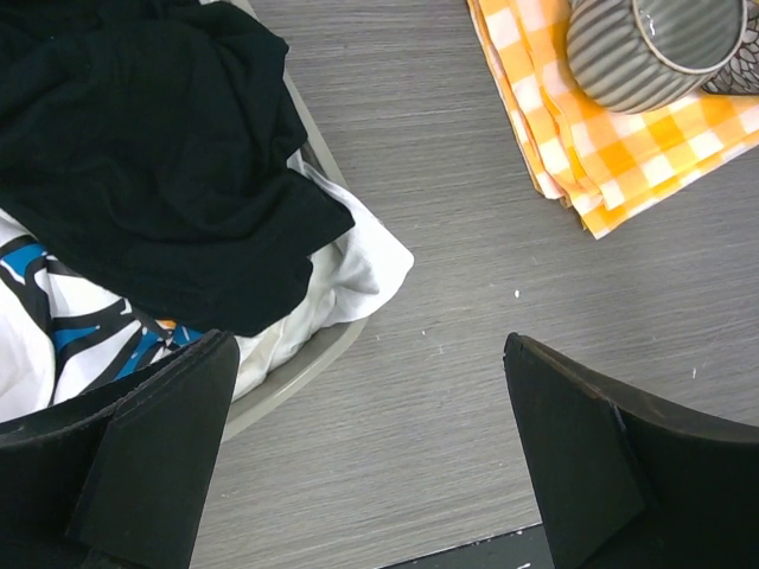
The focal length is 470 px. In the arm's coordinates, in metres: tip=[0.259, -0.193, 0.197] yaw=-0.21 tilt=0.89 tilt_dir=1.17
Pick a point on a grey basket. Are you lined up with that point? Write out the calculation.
Grey basket: pixel (297, 368)
Where the gripper would land if lowered straight down: (319, 313)
Gap right in the image: about -0.015 m
Gap up in the image: about -0.031 m
Image right, in the arm's axes = (cos(yaw), sin(yaw)) = (cos(-0.21), sin(-0.21)) = (0.978, -0.208)
Image up, in the arm's axes = (-sin(yaw), cos(yaw)) = (0.208, 0.978)
Move = gap right * image right + gap up * image up = -0.015 * (0.978, -0.208) + (-0.031) * (0.208, 0.978) = (-0.021, -0.027) m
New position = tip + move = (0.259, -0.193) + (-0.021, -0.027) = (0.238, -0.220) m
Length of the move = sqrt((-0.021)^2 + (-0.027)^2) = 0.034 m
Lined up (within 0.02 m)? 0.034 >= 0.02, so no
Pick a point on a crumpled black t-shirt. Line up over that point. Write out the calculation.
Crumpled black t-shirt: pixel (154, 165)
Where the gripper would land if lowered straight down: (319, 313)
Gap right in the image: about -0.090 m
Gap up in the image: about 0.081 m
Image right, in the arm's axes = (cos(yaw), sin(yaw)) = (cos(-0.21), sin(-0.21)) = (0.978, -0.208)
Image up, in the arm's axes = (-sin(yaw), cos(yaw)) = (0.208, 0.978)
Move = gap right * image right + gap up * image up = -0.090 * (0.978, -0.208) + 0.081 * (0.208, 0.978) = (-0.071, 0.098) m
New position = tip + move = (0.259, -0.193) + (-0.071, 0.098) = (0.188, -0.095) m
Length of the move = sqrt((-0.071)^2 + 0.098^2) = 0.121 m
Lined up before the move (within 0.02 m)? 0.121 >= 0.02, so no
